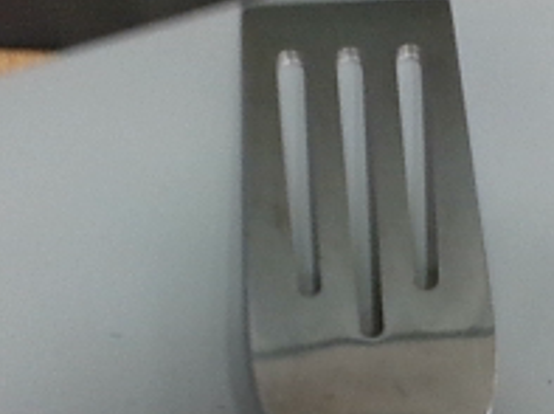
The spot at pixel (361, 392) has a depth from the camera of 14.2 cm.
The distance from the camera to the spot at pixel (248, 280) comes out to 15.3 cm.
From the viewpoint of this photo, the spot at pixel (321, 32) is 17.2 cm away.
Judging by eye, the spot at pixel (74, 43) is 46.4 cm from the camera.
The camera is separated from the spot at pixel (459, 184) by 15.7 cm.
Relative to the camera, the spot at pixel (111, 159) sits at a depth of 16.7 cm.
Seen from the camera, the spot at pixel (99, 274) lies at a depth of 15.9 cm.
